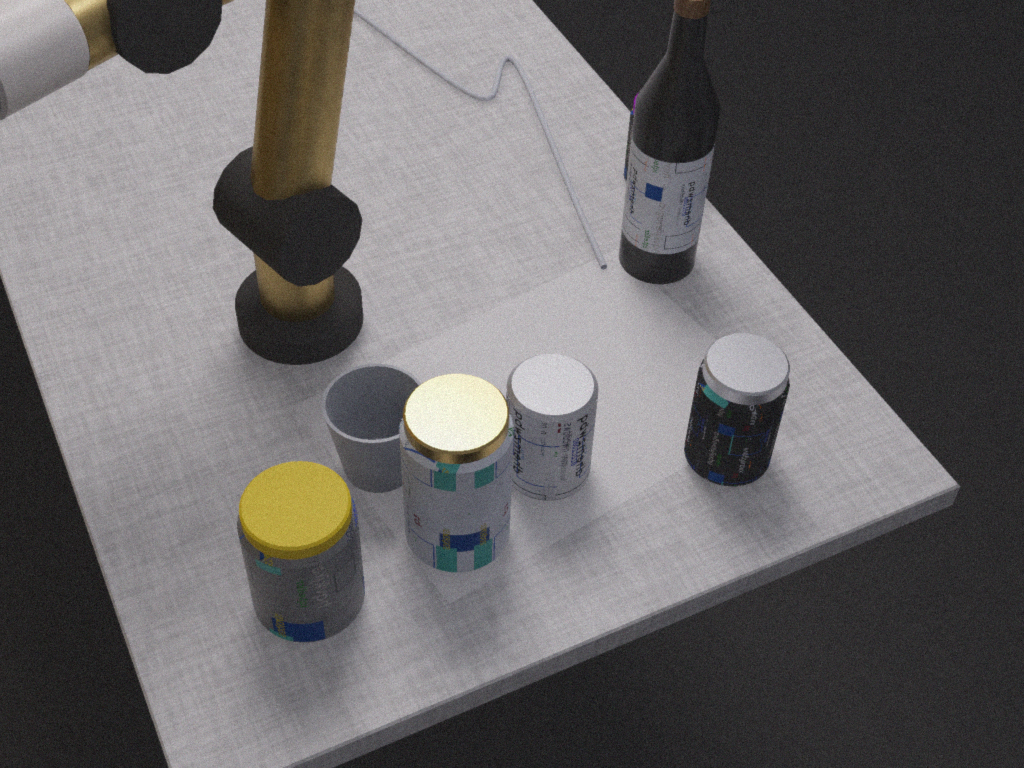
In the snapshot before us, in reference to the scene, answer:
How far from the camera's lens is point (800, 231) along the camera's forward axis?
8.209ft

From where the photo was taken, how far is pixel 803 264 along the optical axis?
2442mm

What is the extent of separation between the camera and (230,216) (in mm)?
1167

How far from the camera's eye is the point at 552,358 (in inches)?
43.61

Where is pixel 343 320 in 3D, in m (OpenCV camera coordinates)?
(-0.153, -0.058, 1.236)

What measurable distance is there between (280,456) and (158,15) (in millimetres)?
388

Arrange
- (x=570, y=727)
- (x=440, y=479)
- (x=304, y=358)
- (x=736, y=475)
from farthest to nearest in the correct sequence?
(x=570, y=727) > (x=304, y=358) > (x=736, y=475) > (x=440, y=479)

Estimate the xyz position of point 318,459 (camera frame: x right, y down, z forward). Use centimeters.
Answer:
(-16.7, 6.5, 117.2)

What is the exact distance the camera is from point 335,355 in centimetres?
125.5

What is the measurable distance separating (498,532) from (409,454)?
0.12 m

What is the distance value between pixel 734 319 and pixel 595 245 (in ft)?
0.53

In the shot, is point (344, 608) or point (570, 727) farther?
point (570, 727)

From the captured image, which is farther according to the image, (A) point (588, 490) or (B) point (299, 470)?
(A) point (588, 490)

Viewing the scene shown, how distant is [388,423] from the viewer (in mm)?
1173

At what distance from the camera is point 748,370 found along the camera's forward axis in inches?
42.88

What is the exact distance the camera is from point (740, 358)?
3.601 ft

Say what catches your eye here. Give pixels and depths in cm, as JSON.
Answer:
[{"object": "can", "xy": [551, 425], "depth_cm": 107.0}]
